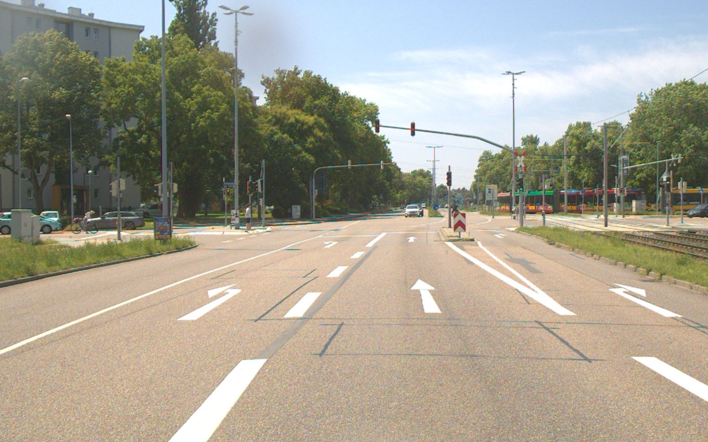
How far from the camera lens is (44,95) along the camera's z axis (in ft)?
228

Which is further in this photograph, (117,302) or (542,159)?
(542,159)

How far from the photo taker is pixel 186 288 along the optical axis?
15124mm

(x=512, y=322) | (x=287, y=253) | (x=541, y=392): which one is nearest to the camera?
(x=541, y=392)

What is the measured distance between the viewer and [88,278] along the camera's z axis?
1853 cm

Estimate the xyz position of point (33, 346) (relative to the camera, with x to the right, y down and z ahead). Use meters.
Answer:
(-3.76, 1.41, 9.16)

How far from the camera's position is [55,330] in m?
10.3

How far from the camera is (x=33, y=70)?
73750 mm

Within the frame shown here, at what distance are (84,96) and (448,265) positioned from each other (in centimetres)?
6685

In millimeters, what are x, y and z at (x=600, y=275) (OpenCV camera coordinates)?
(5687, 1206, 17210)

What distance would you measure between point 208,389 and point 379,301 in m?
5.81

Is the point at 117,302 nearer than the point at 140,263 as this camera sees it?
Yes

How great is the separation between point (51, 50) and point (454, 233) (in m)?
51.2

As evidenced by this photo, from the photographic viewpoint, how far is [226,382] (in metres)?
6.71

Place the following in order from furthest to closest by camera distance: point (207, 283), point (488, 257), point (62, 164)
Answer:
point (62, 164), point (488, 257), point (207, 283)

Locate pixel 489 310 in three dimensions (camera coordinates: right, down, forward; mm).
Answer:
(2023, 1265, 11183)

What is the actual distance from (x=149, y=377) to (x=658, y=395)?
4.48 m

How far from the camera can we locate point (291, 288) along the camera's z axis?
14.4 meters

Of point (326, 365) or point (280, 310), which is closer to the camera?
point (326, 365)

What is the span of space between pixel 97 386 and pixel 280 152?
72278 millimetres

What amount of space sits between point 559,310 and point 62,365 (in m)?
6.88

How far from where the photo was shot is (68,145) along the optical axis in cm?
7138

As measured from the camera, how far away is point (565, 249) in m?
26.9
